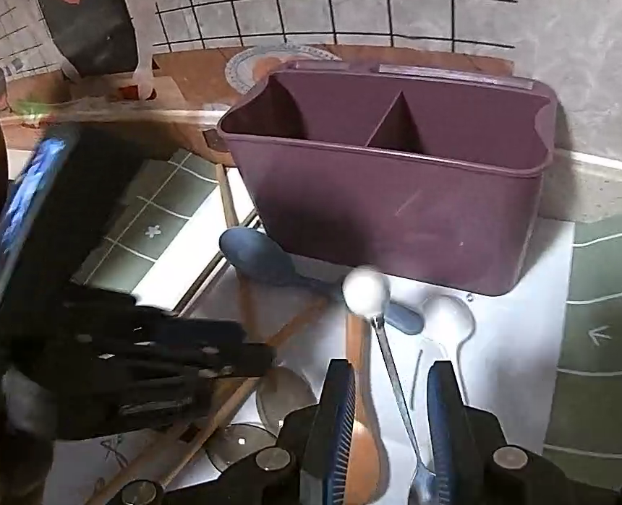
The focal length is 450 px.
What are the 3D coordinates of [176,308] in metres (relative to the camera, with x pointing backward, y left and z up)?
(-0.303, 0.096, -0.038)

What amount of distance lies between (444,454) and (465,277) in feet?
0.628

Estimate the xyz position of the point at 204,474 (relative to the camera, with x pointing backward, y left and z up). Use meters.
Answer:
(-0.223, 0.064, -0.122)

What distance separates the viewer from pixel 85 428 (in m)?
0.131

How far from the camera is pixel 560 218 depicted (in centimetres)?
28.1

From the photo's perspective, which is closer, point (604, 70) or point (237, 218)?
point (604, 70)

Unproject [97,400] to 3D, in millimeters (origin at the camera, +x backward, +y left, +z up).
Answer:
(-128, 71, -47)

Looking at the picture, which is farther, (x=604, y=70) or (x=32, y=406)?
(x=604, y=70)

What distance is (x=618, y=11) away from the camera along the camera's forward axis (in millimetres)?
172

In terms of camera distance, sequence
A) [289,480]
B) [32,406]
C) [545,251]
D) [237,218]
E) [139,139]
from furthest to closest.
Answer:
[139,139] → [237,218] → [545,251] → [32,406] → [289,480]

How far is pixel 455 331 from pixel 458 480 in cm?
18.7

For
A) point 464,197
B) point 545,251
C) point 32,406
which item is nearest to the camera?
point 32,406

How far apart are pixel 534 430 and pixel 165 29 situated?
39.6 cm

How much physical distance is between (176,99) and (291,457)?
0.383 metres

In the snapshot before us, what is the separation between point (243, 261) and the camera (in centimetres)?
30.6

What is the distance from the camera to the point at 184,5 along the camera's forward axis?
306 millimetres

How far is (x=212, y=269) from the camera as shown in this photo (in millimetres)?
324

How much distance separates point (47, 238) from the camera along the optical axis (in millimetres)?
118

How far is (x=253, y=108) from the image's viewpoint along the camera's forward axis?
27.6 centimetres

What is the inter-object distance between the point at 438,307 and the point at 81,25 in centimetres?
42.9

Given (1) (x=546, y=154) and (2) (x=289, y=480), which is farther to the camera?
(1) (x=546, y=154)

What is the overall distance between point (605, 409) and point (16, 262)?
0.267 m

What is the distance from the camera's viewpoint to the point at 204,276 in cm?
32.0
